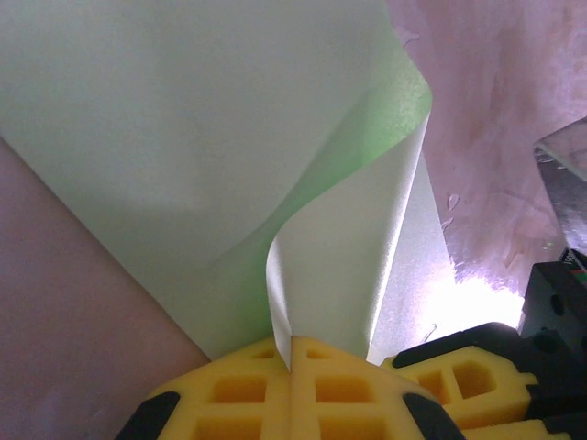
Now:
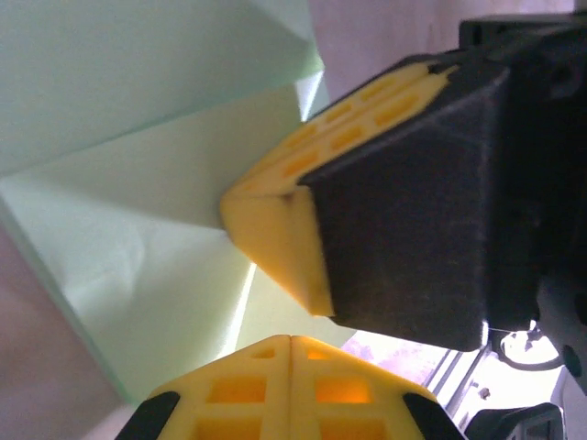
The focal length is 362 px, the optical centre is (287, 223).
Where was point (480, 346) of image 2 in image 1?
moved
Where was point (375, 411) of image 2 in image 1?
on the gripper
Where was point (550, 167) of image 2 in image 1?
out of view
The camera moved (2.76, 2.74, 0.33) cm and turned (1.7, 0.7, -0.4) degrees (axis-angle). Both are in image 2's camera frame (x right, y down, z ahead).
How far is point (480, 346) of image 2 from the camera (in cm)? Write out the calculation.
In image 1: it moved, so can't triangulate
Estimated depth ≈ 8.2 cm
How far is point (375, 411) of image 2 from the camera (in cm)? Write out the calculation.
In image 1: it moves with the camera, so can't triangulate
Estimated depth ≈ 5.9 cm
